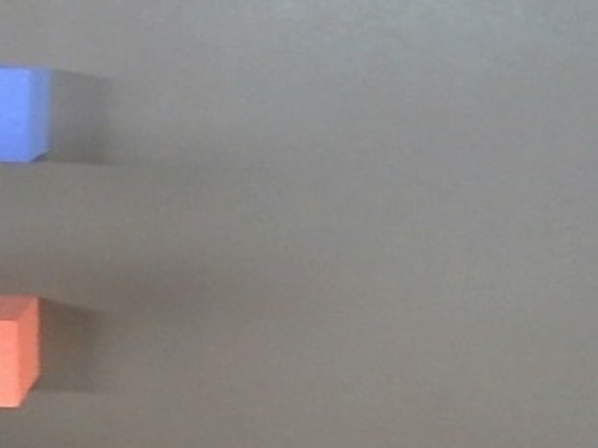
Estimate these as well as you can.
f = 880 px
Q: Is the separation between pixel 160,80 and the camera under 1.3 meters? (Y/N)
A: Y
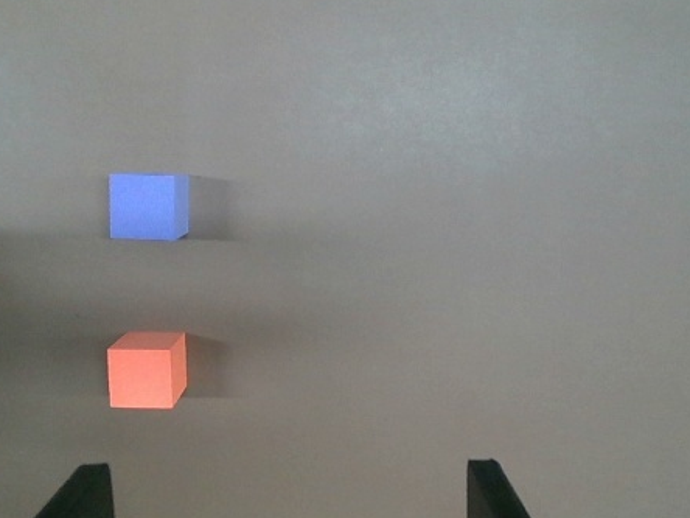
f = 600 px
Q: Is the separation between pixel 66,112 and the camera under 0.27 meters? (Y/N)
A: N
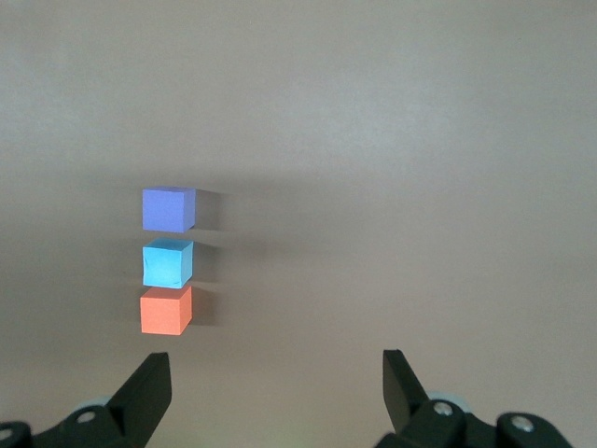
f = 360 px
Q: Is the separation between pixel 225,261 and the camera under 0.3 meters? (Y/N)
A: N
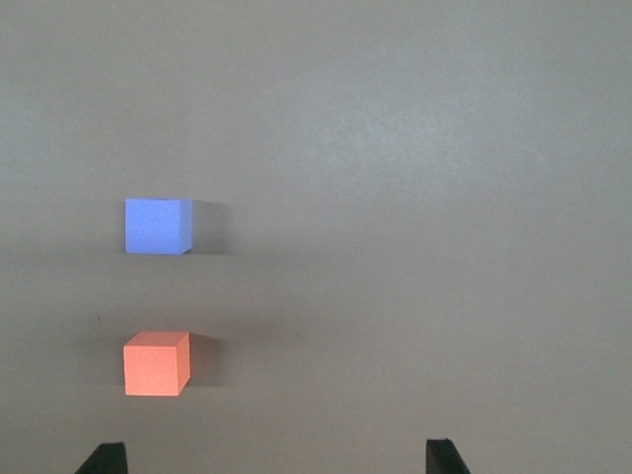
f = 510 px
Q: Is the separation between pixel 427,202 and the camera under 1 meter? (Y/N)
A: Y
